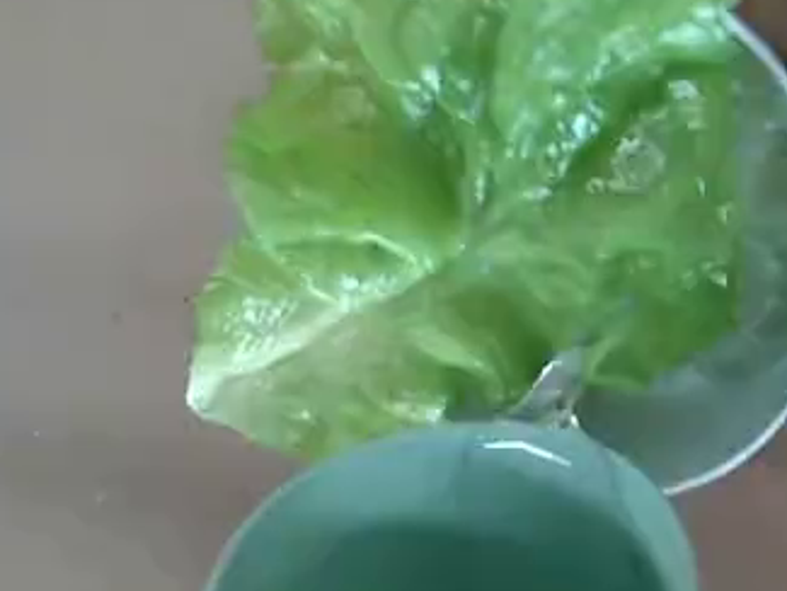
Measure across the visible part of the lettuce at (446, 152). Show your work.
True span: about 10.8 cm
Edges: (228, 152), (737, 152)
Span in the image = 737 - 228 = 509 px
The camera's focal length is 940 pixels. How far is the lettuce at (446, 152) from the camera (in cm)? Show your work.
Depth = focal length * true span / span in the image = 940 * 10.8 / 509 = 19.9 cm
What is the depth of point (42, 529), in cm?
44.4
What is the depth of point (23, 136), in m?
0.352
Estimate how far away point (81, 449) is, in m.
0.406
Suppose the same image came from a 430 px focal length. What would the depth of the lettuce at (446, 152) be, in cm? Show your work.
Depth = focal length * true span / span in the image = 430 * 10.8 / 509 = 9.1 cm
